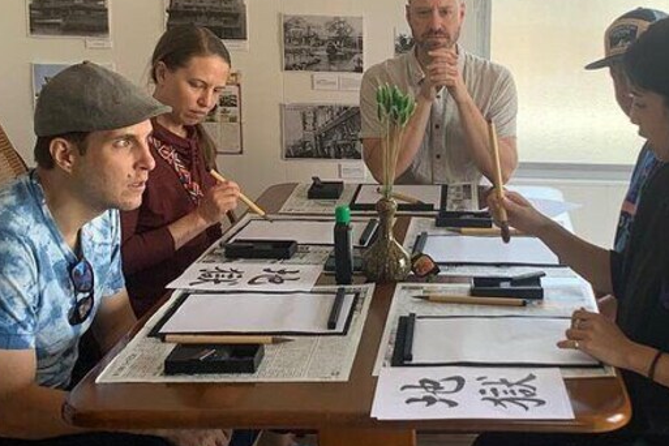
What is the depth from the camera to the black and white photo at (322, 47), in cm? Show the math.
Edges: (281, 43), (363, 43)
Physical span across the view ≈ 31.1 cm
Span in the image = 363 - 281 = 82 px
Focal length ≈ 810 px
Depth = focal length · physical span / span in the image = 810 · 31.1 / 82 = 307.2 cm
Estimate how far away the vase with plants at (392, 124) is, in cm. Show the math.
Edges: (391, 85), (386, 281)
Physical span across the view ≈ 38.3 cm
Span in the image = √((391 - 386)² + (281 - 85)²) = 196 px
Depth = focal length · physical span / span in the image = 810 · 38.3 / 196 = 158.3 cm
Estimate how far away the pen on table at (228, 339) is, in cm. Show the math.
Edges: (162, 338), (293, 340)
Physical span across the view ≈ 20.3 cm
Span in the image = √((293 - 162)² + (340 - 338)²) = 131 px
Depth = focal length · physical span / span in the image = 810 · 20.3 / 131 = 125.5 cm
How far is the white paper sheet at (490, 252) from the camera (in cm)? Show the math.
Edges: (419, 248), (551, 251)
Physical span across the view ≈ 27.8 cm
Span in the image = √((551 - 419)² + (251 - 248)²) = 132 px
Depth = focal length · physical span / span in the image = 810 · 27.8 / 132 = 170.6 cm
